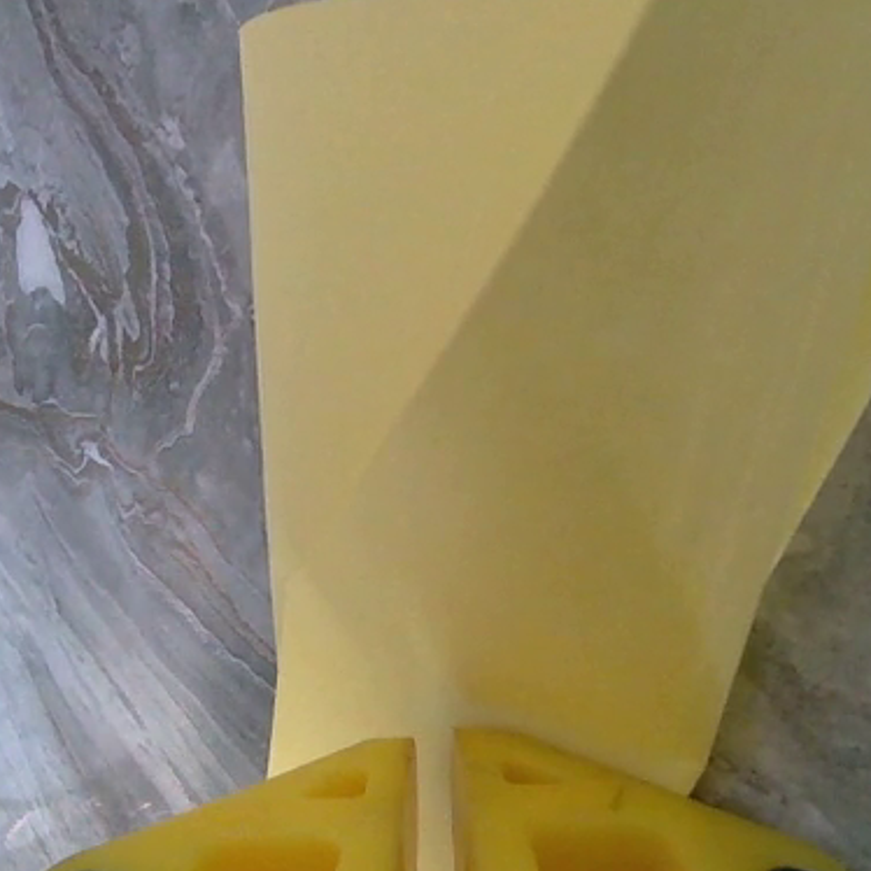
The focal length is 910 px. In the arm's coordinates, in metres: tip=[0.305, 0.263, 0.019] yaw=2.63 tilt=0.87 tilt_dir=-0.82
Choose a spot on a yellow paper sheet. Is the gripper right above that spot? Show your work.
Yellow paper sheet: at (609, 220)
Going straight down, the gripper lands at: (458, 765)
Gap right in the picture ≈ 0.019 m
Gap up in the picture ≈ 0.054 m
Picture right, in the arm's axes = (cos(yaw), sin(yaw)) = (cos(2.63), sin(2.63)) = (-0.872, 0.490)
Picture up, in the arm's axes = (-sin(yaw), cos(yaw)) = (-0.490, -0.872)
Move = gap right × picture right + gap up × picture up = 0.019 × (-0.872, 0.490) + 0.054 × (-0.490, -0.872) = (-0.043, -0.038) m
Goal = tip + move = (0.305, 0.263) + (-0.043, -0.038) = (0.262, 0.225) m
Length of the move = √((-0.043)² + (-0.038)²) = 0.057 m
Lined up (within 0.02 m)? 0.057 ≥ 0.02, so no
